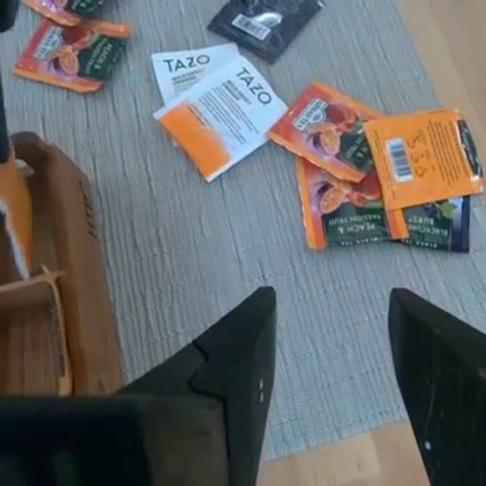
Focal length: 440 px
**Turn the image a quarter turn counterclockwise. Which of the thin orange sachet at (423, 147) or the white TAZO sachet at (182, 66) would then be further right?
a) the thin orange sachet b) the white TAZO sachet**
a) the thin orange sachet

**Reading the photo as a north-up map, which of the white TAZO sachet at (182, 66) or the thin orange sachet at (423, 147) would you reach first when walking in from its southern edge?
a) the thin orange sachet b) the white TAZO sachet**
a) the thin orange sachet

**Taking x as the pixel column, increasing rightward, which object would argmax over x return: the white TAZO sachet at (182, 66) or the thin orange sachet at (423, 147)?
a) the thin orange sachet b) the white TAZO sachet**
a) the thin orange sachet

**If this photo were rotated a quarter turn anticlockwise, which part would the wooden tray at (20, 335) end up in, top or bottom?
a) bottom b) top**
a) bottom

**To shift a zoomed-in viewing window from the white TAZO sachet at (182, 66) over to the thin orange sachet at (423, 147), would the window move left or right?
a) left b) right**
b) right

